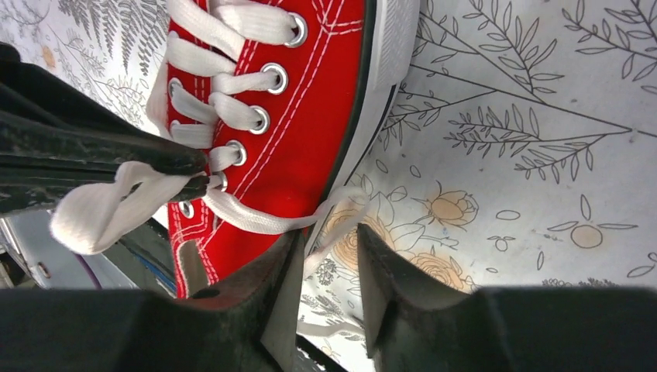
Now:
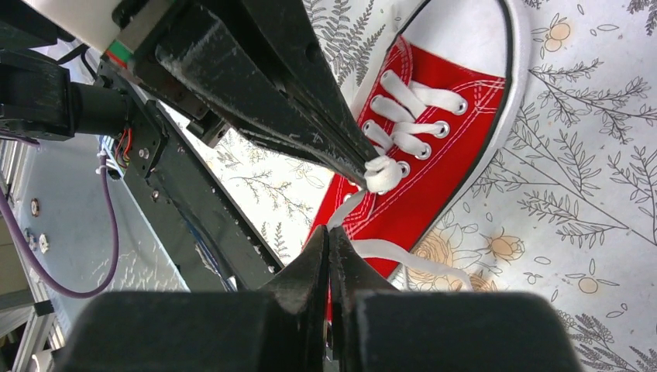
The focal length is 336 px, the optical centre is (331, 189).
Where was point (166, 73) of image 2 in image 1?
moved
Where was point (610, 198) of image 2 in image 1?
[585, 86]
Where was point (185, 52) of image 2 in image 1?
moved
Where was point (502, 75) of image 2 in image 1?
out of view
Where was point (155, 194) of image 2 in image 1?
hidden
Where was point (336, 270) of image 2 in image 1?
on the gripper
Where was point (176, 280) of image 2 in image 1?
hidden
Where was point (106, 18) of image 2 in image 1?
out of view
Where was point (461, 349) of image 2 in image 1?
on the gripper
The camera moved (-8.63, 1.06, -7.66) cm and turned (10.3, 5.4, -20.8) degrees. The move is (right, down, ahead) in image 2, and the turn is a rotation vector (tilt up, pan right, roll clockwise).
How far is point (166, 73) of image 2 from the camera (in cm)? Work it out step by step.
Same point in image 1: it moved, so can't triangulate
Estimated depth ≈ 11.5 cm
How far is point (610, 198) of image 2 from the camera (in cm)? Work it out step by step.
Same point in image 1: (585, 86)
Lens distortion: small
Corrected for the turn = (585, 86) rotated by (-10.3, -5.4, 20.8) degrees = (544, 235)
Disparity in x = 544 − 610 = -66 px
Pixels from centre = 544 − 331 = 213 px
Depth = (focal length × move right − pixels from centre × move ahead) ÷ disparity = (336 × (-8.63) − 213 × (-7.66)) ÷ (-66) = (-2899.68 − (-1631.58)) ÷ (-66) = -1268.1 ÷ (-66) = 19.2 cm
